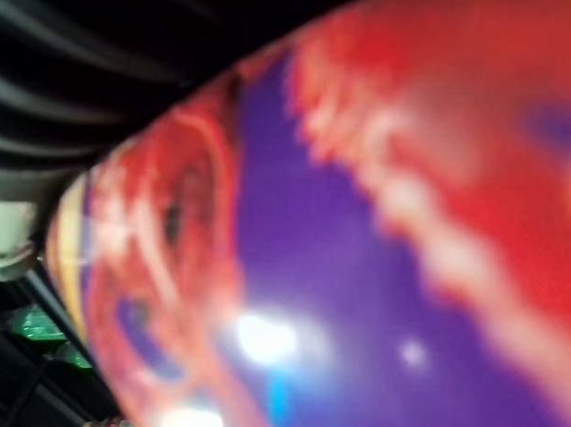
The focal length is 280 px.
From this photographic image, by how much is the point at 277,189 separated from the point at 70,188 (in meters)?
0.06

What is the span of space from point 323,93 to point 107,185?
0.166 ft

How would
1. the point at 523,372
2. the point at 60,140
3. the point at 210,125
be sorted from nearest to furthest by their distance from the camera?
the point at 523,372, the point at 210,125, the point at 60,140

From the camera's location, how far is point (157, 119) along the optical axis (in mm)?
64

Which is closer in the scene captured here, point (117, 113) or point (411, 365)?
point (411, 365)

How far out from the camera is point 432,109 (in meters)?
0.04

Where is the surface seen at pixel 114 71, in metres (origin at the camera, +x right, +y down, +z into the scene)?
(-0.045, -0.037, 0.073)

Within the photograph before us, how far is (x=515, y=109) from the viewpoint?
0.04 m

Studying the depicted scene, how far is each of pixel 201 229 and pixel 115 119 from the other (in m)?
0.04

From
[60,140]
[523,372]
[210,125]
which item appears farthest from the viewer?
[60,140]

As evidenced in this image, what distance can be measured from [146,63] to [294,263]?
6.8 centimetres

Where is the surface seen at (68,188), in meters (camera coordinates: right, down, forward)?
(-0.055, -0.006, 0.070)

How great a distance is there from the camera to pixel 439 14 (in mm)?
41

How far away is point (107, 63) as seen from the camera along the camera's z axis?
0.07 meters

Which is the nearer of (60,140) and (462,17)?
(462,17)

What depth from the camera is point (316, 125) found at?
0.04 meters

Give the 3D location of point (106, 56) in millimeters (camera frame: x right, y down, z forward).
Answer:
(-45, -39, 70)

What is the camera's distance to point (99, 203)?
0.206ft

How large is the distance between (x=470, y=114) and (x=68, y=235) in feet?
0.27

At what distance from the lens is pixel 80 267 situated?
0.209 ft

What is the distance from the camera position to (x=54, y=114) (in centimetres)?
7.4

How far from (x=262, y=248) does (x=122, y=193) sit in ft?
0.12

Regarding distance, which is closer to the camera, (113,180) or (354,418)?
(354,418)
